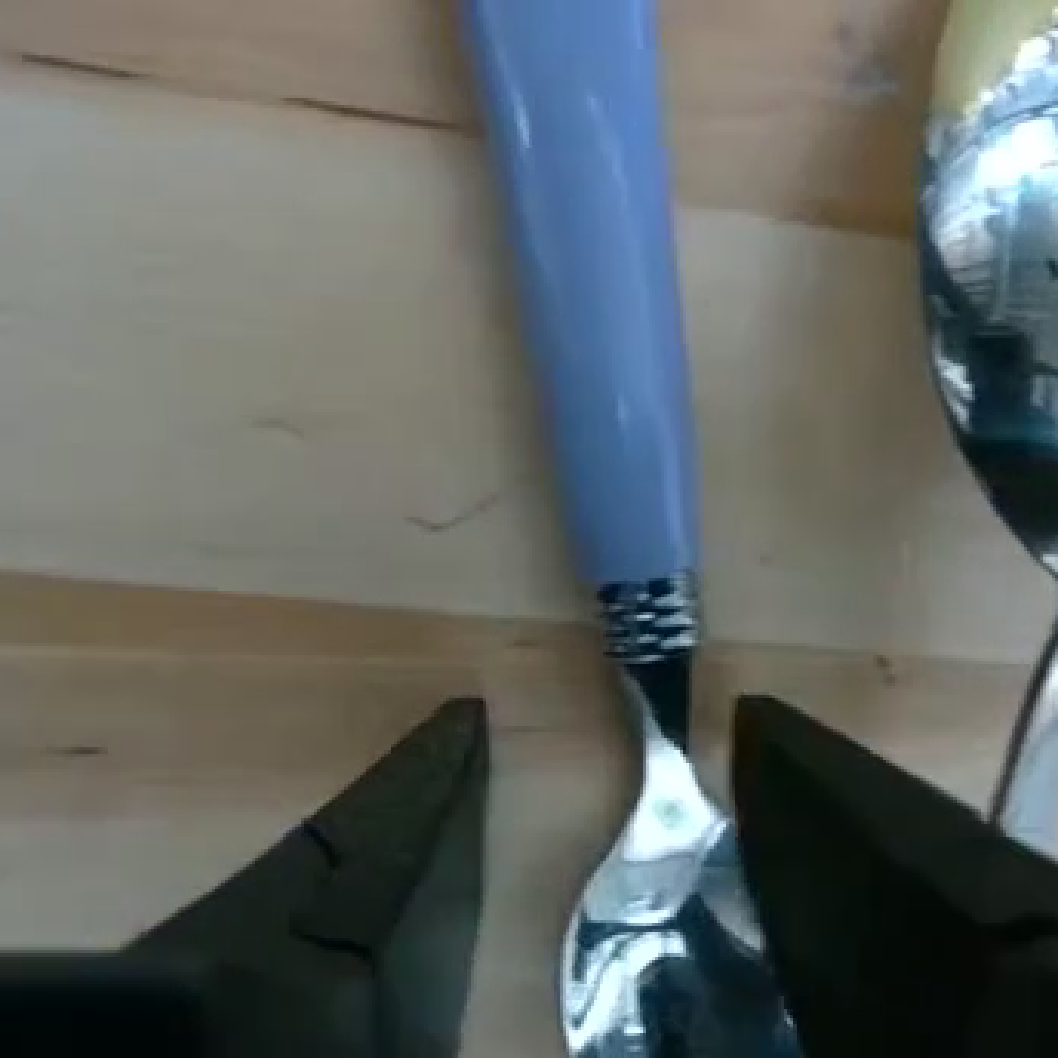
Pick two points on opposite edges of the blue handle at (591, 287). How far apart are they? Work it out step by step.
Actual size ≈ 1.3 cm
Opposite edges: (523, 295), (676, 279)
Apparent size = √((676 − 523)² + (295 − 279)²) = 154 px
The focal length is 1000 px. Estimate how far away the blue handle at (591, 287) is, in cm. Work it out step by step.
Distance from the camera = focal length × actual size / apparent size = 1000 × 1.3 / 154 = 8.4 cm
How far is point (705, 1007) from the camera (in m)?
0.103
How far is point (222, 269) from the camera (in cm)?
8.7
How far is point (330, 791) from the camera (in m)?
0.103
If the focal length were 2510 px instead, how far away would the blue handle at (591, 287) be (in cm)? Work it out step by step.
Distance from the camera = focal length × actual size / apparent size = 2510 × 1.3 / 154 = 21.2 cm
